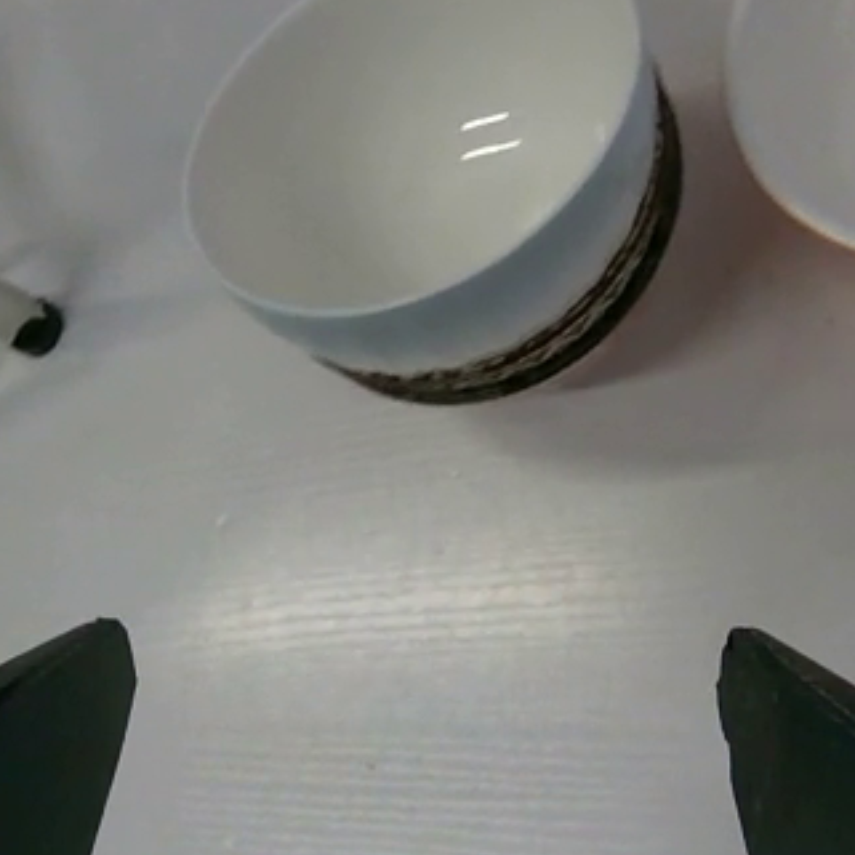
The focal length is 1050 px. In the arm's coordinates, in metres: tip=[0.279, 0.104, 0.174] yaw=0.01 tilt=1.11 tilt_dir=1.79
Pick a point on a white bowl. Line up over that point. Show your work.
White bowl: at (430, 174)
Where the gripper would land: (664, 690)
Offset right in the image ≈ -0.047 m
Offset up in the image ≈ 0.138 m
Image right, in the arm's axes = (cos(yaw), sin(yaw)) = (cos(0.01), sin(0.01)) = (1.000, 0.010)
Image up, in the arm's axes = (-sin(yaw), cos(yaw)) = (-0.010, 1.000)
Move = offset right × image right + offset up × image up = -0.047 × (1.000, 0.010) + 0.138 × (-0.010, 1.000) = (-0.048, 0.138) m
New position = tip + move = (0.279, 0.104) + (-0.048, 0.138) = (0.231, 0.242) m
Length of the move = √((-0.048)² + 0.138²) = 0.146 m
Lined up to begin with (within 0.02 m)? 0.146 ≥ 0.02, so no
